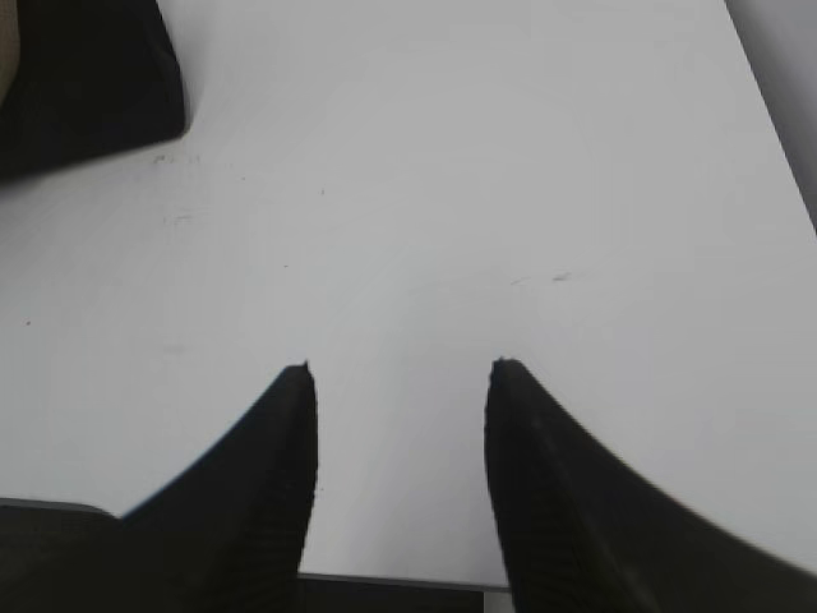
TCP correction for the bag at pixel column 89, row 77 (millimeters) ... left by 188, up by 28
the bag at pixel column 89, row 77 z distance from camera (millimeters) ... 390
